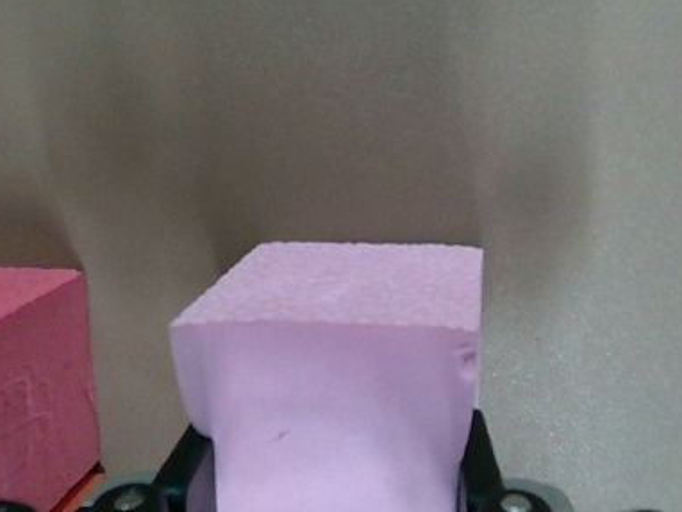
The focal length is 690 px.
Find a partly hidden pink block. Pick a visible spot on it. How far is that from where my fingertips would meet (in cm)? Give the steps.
Where the fingertips would meet: at (340, 467), depth ≈ 16.4 cm
Partly hidden pink block: at (325, 357), depth ≈ 12.5 cm
Ahead = object depth − fingertip depth = 12.5 − 16.4 = -3.9 cm
Right of the fingertips ≈ 0.0 cm
Down from the fingertips ≈ -3.5 cm
Straight-line distance = √(ahead² + right² + down²) = √((-3.9)² + 0.0² + (-3.5)²) = 5.2 cm
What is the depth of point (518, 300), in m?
0.187
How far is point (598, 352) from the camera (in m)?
0.187
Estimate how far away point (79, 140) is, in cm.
19.0
